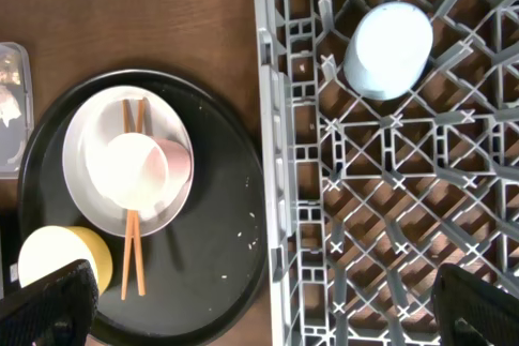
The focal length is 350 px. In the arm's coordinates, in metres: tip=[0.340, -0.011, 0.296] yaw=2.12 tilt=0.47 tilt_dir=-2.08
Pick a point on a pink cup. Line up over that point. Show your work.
Pink cup: pixel (144, 174)
Where the gripper would land: (324, 180)
Gap right in the picture: about -0.174 m
Gap up in the picture: about 0.007 m
Picture right, in the arm's axes = (cos(yaw), sin(yaw)) = (cos(2.12), sin(2.12)) = (-0.522, 0.853)
Picture up, in the arm's axes = (-sin(yaw), cos(yaw)) = (-0.853, -0.522)
Move = gap right * picture right + gap up * picture up = -0.174 * (-0.522, 0.853) + 0.007 * (-0.853, -0.522) = (0.085, -0.152) m
Goal = tip + move = (0.340, -0.011) + (0.085, -0.152) = (0.425, -0.163) m
Length of the move = sqrt(0.085^2 + (-0.152)^2) = 0.174 m
Lined up before moving (within 0.02 m)? 0.174 >= 0.02, so no
